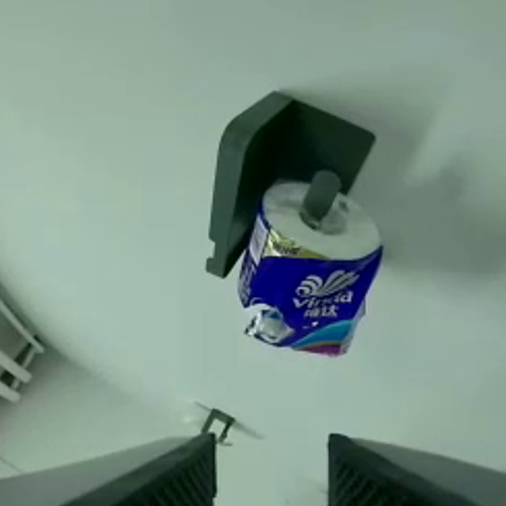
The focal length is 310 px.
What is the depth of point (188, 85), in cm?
27.1
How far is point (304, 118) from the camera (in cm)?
25.4
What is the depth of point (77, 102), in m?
0.335
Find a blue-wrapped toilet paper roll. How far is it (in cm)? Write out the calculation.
Location: (304, 277)
Opposite edges: (245, 249), (369, 290)
Size in the image = sqrt((369 - 245)^2 + (290 - 249)^2) = 131 px
Physical size ≈ 9.8 cm
Distance from the camera = focal length * physical size / size in the image = 310 * 9.8 / 131 = 23.2 cm
